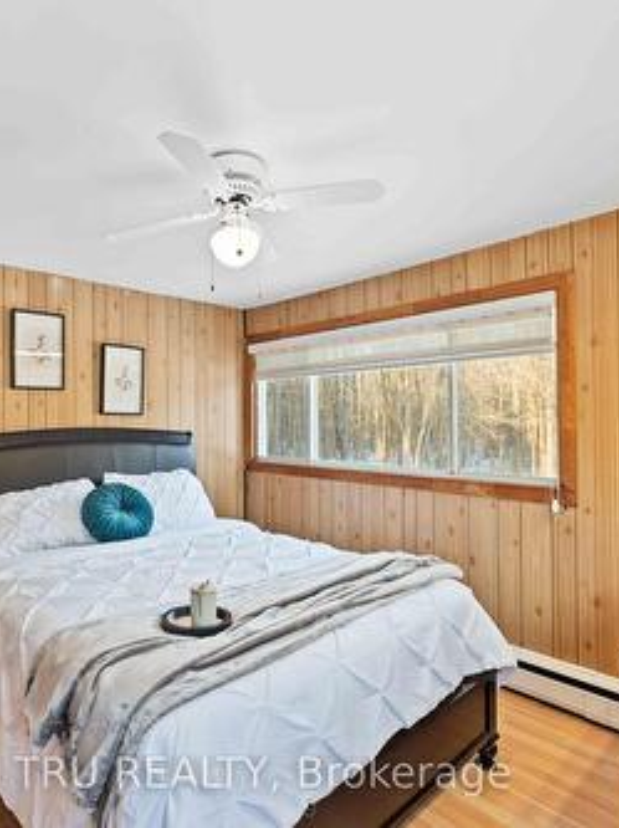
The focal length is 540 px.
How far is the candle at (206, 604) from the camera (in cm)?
175.8
